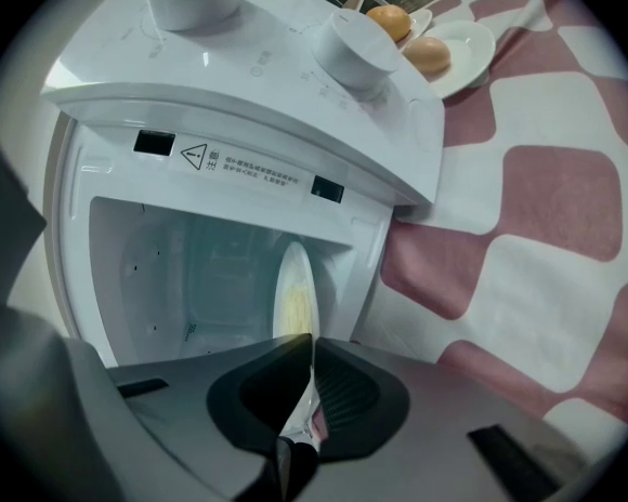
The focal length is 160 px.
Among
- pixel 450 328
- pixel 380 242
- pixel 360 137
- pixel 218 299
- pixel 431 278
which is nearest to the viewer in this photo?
pixel 360 137

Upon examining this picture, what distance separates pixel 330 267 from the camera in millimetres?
141

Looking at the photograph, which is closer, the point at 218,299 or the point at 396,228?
the point at 396,228

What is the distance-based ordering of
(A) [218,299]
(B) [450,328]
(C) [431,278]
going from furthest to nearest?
(A) [218,299]
(C) [431,278]
(B) [450,328]

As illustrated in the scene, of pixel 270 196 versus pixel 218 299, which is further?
pixel 218 299

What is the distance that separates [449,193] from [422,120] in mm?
56

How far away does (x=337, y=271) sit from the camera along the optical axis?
0.135 m

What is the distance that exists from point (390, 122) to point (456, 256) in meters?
0.095

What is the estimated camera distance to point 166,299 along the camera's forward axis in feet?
0.721

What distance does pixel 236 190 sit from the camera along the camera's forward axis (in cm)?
7.8

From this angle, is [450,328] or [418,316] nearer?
[450,328]

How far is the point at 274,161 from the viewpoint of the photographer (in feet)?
0.268

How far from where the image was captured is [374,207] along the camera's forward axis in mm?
118

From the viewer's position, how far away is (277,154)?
3.04 inches

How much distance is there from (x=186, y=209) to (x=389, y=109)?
0.116m

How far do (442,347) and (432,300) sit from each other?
0.116 feet

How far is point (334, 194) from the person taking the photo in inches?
3.99

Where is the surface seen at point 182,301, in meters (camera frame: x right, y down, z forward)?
(-0.275, 0.105, 0.279)

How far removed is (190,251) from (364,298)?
1.057 feet

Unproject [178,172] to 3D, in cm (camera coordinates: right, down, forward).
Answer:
(-6.8, -3.9, 6.3)

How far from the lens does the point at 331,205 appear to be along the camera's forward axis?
0.337 ft

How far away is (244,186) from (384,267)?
0.132 m

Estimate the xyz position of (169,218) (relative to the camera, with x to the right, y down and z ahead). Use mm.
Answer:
(-210, -48, 190)
